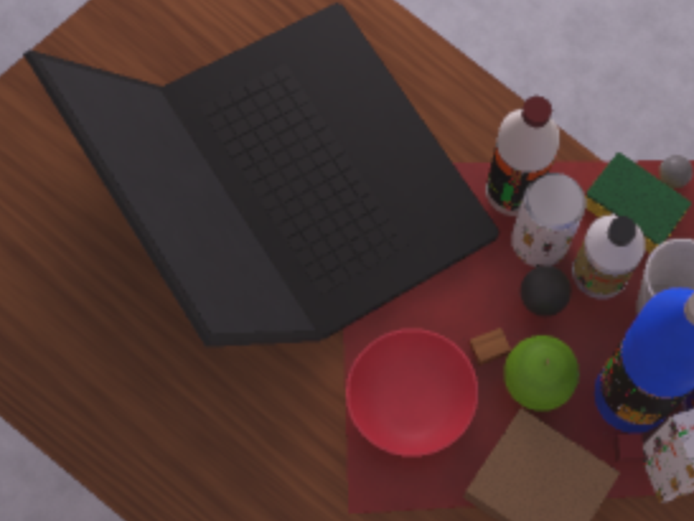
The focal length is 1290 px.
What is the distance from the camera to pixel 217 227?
1386 mm

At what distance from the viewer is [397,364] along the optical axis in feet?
4.61

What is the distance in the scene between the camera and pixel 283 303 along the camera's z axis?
1387 mm

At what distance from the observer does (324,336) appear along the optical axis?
1412mm

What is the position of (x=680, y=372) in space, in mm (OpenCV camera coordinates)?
(306, 104, 1162)

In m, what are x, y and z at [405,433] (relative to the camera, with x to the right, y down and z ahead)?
(0.063, 0.184, 1.380)

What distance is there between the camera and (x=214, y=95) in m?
1.51

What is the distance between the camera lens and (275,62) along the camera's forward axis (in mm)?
1527

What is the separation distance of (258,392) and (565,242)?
365 mm

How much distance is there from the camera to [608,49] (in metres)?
2.31

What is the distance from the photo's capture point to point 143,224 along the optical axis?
1.27 m

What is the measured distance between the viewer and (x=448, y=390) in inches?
54.93

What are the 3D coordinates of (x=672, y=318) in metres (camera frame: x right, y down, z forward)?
(0.293, 0.053, 1.140)
